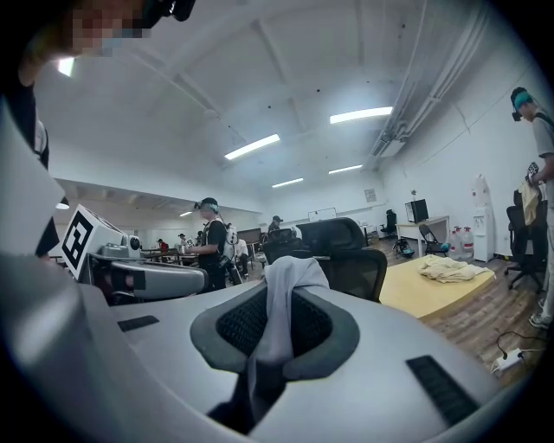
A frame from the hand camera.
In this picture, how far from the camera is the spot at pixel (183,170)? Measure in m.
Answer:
3.129 m
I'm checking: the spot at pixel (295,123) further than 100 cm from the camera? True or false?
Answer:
true
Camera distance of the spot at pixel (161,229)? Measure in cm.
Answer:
403.9 cm
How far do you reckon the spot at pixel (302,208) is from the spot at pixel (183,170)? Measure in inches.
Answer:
181.2 in
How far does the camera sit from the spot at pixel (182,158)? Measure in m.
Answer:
3.069 m
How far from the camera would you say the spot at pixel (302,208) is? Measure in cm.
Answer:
558.9 cm
